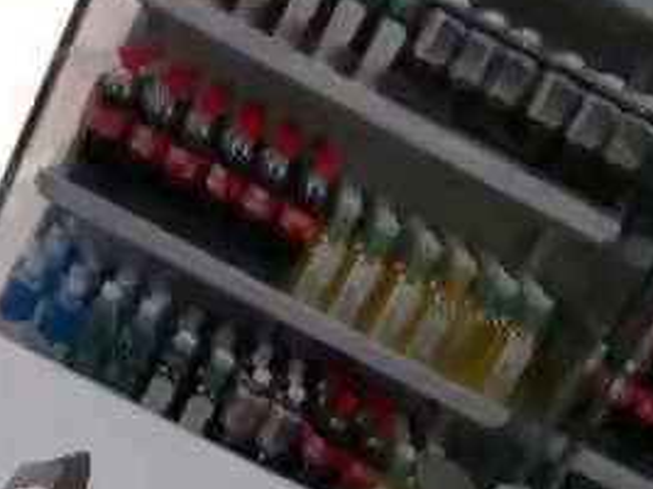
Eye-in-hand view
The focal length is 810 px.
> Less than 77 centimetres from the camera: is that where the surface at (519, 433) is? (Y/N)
N
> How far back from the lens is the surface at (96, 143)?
Depth: 132.4 centimetres.
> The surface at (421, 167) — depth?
Looks like 167.0 centimetres.
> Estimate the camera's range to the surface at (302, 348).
It's 156.0 centimetres away.
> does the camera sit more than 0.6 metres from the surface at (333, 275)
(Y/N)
Y
